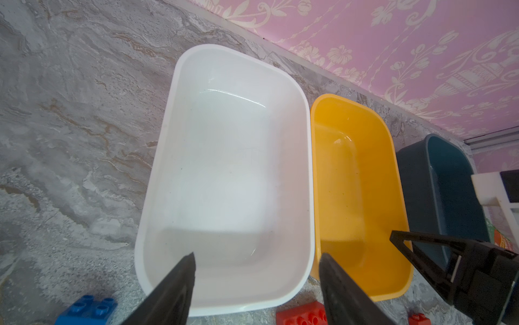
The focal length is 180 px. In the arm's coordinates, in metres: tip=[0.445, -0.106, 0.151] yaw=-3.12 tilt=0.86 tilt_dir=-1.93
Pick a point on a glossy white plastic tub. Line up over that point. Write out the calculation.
Glossy white plastic tub: at (229, 201)
Where the gripper would land: (209, 241)
Offset right in the picture ≈ 0.022 m
Offset up in the picture ≈ 0.045 m
Picture right, in the arm's axes = (cos(yaw), sin(yaw)) = (cos(-3.12), sin(-3.12)) = (-1.000, -0.022)
Picture up, in the arm's axes = (-sin(yaw), cos(yaw)) = (0.022, -1.000)
Move = offset right × picture right + offset up × picture up = 0.022 × (-1.000, -0.022) + 0.045 × (0.022, -1.000) = (-0.021, -0.045) m
Goal = tip + move = (0.445, -0.106) + (-0.021, -0.045) = (0.424, -0.151) m
Distance to move = √((-0.021)² + (-0.045)²) = 0.050 m
Lined up before moving (within 0.02 m)? 0.050 ≥ 0.02, so no
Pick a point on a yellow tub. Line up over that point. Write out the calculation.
Yellow tub: at (357, 188)
Where the gripper would land: (209, 241)
Offset right in the picture ≈ 0.251 m
Offset up in the picture ≈ 0.073 m
Picture right, in the arm's axes = (cos(yaw), sin(yaw)) = (cos(-3.12), sin(-3.12)) = (-1.000, -0.022)
Picture up, in the arm's axes = (-sin(yaw), cos(yaw)) = (0.022, -1.000)
Move = offset right × picture right + offset up × picture up = 0.251 × (-1.000, -0.022) + 0.073 × (0.022, -1.000) = (-0.249, -0.079) m
Goal = tip + move = (0.445, -0.106) + (-0.249, -0.079) = (0.196, -0.185) m
Distance to move = √((-0.249)² + (-0.079)²) = 0.261 m
Lined up before moving (within 0.02 m)? 0.261 ≥ 0.02, so no
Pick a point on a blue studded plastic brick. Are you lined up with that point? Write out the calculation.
Blue studded plastic brick: at (89, 312)
Where the gripper would land: (209, 241)
Offset right in the picture ≈ -0.095 m
Offset up in the picture ≈ -0.044 m
Picture right, in the arm's axes = (cos(yaw), sin(yaw)) = (cos(-3.12), sin(-3.12)) = (-1.000, -0.022)
Picture up, in the arm's axes = (-sin(yaw), cos(yaw)) = (0.022, -1.000)
Move = offset right × picture right + offset up × picture up = -0.095 × (-1.000, -0.022) + (-0.044) × (0.022, -1.000) = (0.094, 0.046) m
Goal = tip + move = (0.445, -0.106) + (0.094, 0.046) = (0.539, -0.060) m
Distance to move = √(0.094² + 0.046²) = 0.105 m
Lined up (within 0.02 m)? 0.105 ≥ 0.02, so no
